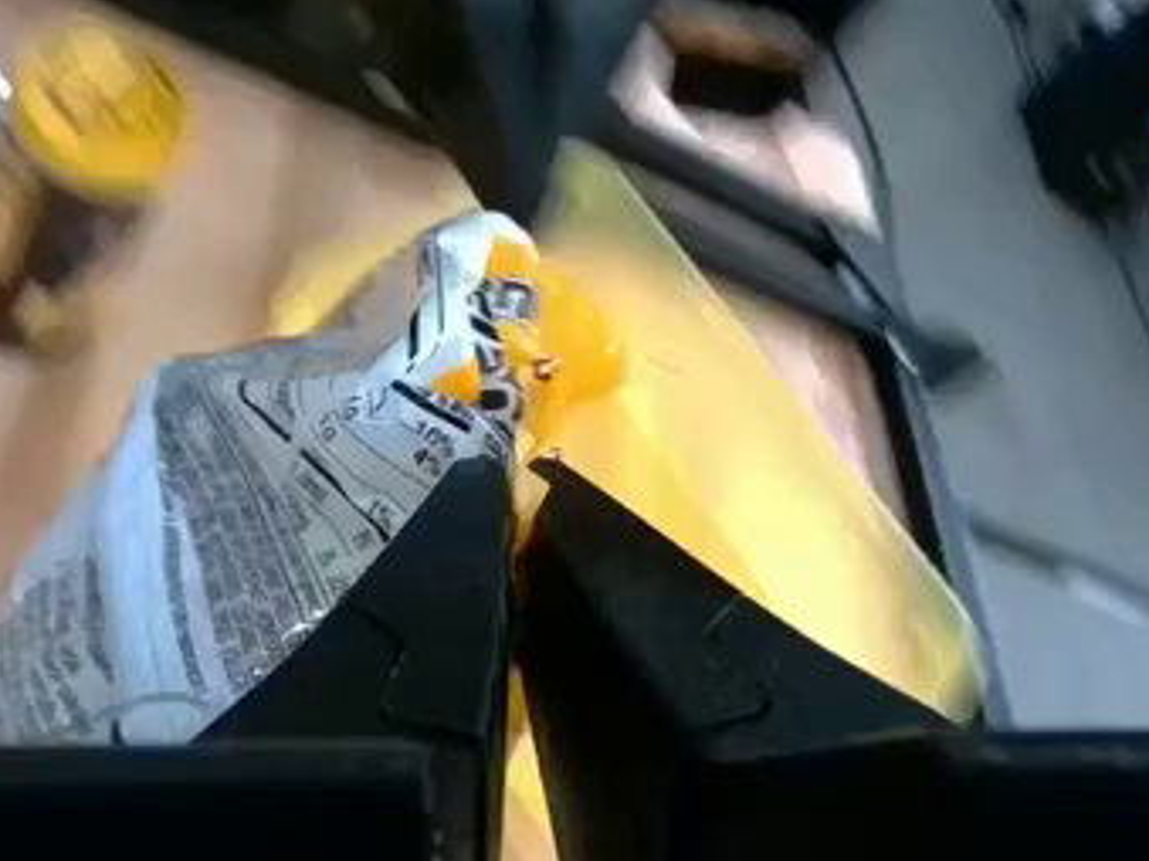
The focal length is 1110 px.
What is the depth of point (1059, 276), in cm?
289.8
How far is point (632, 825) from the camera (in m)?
0.068
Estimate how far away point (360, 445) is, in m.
0.117
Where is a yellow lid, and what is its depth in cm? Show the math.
Position in the image: (96, 106)
Endpoints: (11, 110), (184, 110)
Apparent size = 184 − 11 = 173 px
True size ≈ 4.4 cm
Depth = focal length × true size ÷ apparent size = 1110 × 4.4 ÷ 173 = 28.2 cm
